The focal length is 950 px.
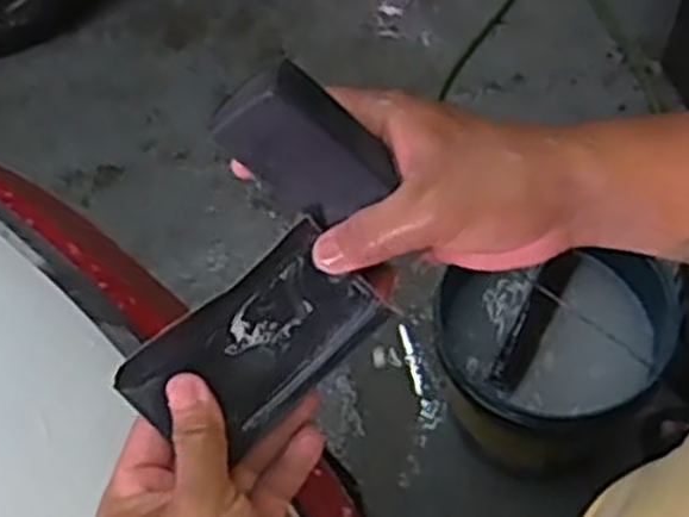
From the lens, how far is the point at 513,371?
125.3 cm

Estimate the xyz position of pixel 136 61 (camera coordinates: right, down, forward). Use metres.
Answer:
(-0.434, -0.410, 1.974)

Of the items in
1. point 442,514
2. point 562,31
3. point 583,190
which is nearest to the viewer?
point 583,190

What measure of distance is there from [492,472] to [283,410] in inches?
42.09

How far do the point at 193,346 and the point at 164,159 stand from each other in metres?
1.391

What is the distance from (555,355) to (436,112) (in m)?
0.884

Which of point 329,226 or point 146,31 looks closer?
point 329,226

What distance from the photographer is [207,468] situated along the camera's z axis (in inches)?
15.80

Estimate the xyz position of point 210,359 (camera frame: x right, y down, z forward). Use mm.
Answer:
(-61, 46, 430)

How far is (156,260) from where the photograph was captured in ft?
5.630

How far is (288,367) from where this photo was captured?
0.436 meters

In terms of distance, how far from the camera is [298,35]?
1.903m

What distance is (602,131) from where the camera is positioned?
420 mm

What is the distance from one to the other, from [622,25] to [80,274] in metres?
1.359

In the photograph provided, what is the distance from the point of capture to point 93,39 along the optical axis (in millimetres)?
1998

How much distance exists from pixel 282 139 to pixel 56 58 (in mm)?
1748

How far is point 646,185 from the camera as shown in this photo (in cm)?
40.6

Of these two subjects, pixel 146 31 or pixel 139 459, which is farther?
pixel 146 31

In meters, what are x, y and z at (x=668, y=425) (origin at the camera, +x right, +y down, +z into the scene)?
(0.484, 0.250, 1.414)

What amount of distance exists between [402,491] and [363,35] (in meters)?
0.924

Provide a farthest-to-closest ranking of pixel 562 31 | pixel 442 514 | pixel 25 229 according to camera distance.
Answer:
1. pixel 562 31
2. pixel 442 514
3. pixel 25 229

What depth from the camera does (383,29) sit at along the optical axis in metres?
1.889

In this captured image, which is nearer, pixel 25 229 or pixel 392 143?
pixel 392 143
